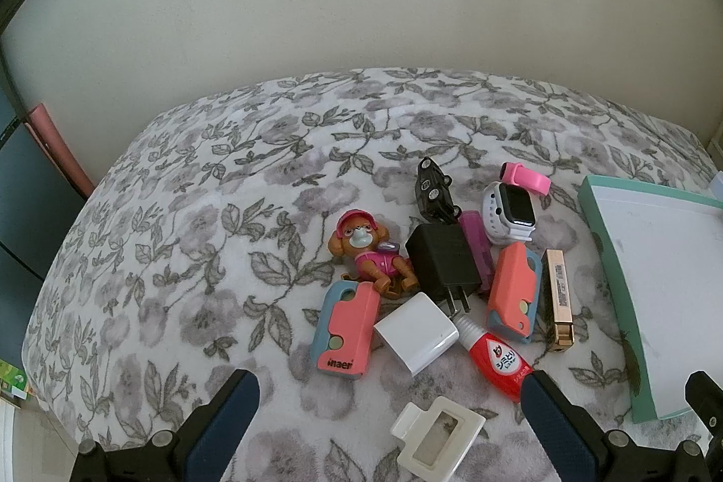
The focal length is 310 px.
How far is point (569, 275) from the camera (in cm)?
23.5
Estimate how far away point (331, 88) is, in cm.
43.2
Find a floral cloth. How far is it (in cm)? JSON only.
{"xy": [194, 266], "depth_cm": 28.4}
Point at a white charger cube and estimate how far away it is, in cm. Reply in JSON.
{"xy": [418, 332], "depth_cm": 20.1}
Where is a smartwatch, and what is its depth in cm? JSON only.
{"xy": [508, 214], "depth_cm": 21.7}
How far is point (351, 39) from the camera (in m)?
0.435
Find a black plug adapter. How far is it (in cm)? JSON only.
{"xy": [440, 255], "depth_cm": 21.8}
